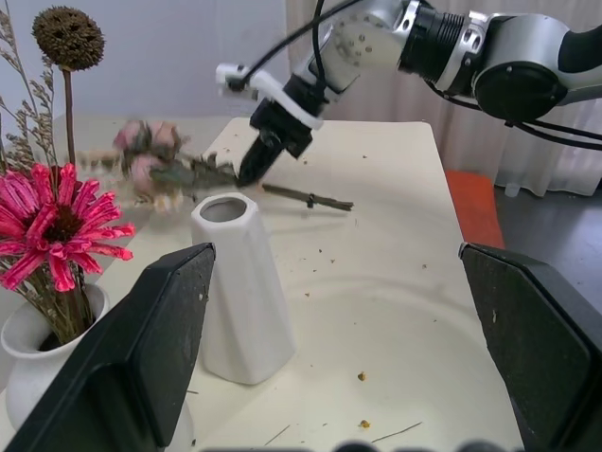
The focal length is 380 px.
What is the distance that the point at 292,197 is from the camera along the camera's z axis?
498 mm

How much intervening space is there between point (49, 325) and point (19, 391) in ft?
0.11

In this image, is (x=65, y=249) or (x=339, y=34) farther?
(x=339, y=34)

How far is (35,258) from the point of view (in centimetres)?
14.2

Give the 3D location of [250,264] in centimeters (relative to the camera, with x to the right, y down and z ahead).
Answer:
(-3.2, 2.5, 23.8)

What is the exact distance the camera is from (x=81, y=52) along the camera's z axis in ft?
0.56

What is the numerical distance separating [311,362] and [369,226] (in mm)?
195

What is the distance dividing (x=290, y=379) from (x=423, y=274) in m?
0.17

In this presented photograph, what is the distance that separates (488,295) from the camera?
0.09m

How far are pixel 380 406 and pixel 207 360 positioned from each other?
134 mm

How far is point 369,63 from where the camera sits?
33.8cm

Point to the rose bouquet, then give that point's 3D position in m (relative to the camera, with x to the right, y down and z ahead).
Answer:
(153, 165), at (-0.154, -0.063, 0.389)

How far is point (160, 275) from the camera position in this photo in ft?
0.25

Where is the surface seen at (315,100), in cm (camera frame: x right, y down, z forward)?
(1.5, -12.6, 37.4)

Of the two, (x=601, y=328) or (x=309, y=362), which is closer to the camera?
(x=601, y=328)

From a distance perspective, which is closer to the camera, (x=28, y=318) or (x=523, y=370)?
(x=523, y=370)

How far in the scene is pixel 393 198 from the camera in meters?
0.49

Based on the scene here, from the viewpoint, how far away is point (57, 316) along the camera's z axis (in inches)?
7.14
